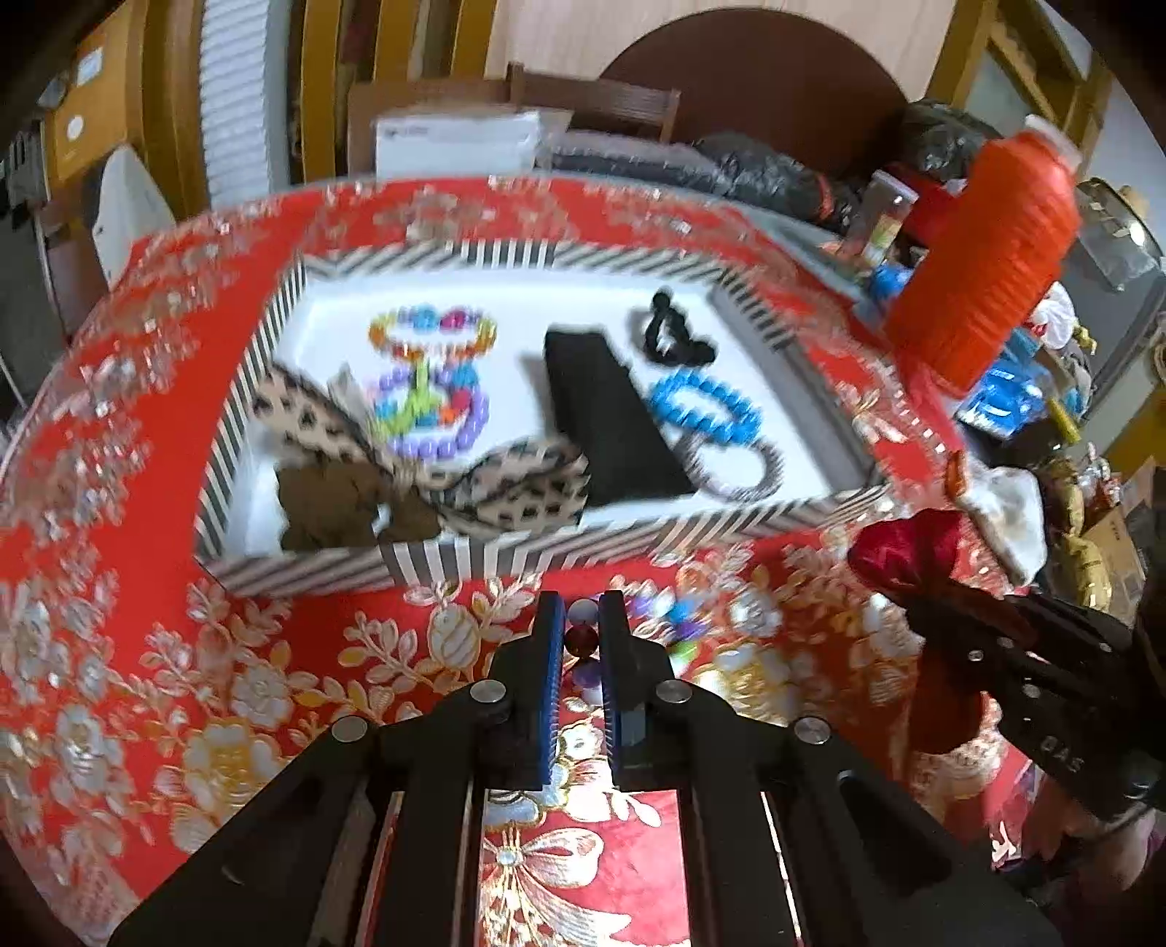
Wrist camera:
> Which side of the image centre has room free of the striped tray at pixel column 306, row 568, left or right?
Right.
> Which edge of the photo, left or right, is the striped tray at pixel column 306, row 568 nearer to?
Left.
